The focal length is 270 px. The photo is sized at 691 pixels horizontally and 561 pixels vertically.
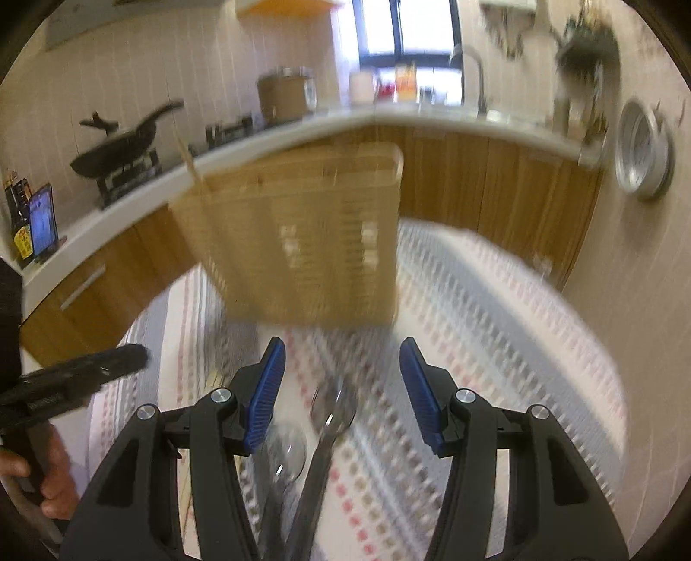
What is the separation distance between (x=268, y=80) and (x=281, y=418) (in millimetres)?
1228

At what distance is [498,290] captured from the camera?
0.867 ft

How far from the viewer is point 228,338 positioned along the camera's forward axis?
25.9cm

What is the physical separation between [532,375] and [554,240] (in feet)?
3.519

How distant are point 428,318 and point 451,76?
5.546 ft

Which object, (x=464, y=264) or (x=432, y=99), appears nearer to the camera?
(x=464, y=264)

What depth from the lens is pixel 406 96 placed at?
4.526 ft

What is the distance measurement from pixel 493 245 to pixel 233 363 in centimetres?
121.4

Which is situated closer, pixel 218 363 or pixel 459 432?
pixel 459 432

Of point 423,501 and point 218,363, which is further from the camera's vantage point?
point 218,363

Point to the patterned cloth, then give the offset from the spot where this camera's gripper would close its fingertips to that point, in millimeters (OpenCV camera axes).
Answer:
[497, 345], offset (142, 24, 86)

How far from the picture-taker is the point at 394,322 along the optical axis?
0.252m

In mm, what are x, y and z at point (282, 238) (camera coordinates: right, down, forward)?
(-45, -31, 189)

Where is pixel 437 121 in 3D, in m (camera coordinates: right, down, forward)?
(0.383, -0.658, 0.902)

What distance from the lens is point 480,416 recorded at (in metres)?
0.064

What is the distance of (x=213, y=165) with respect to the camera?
0.545 meters

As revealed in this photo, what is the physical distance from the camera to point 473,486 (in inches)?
1.65

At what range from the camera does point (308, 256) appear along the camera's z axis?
19.9cm
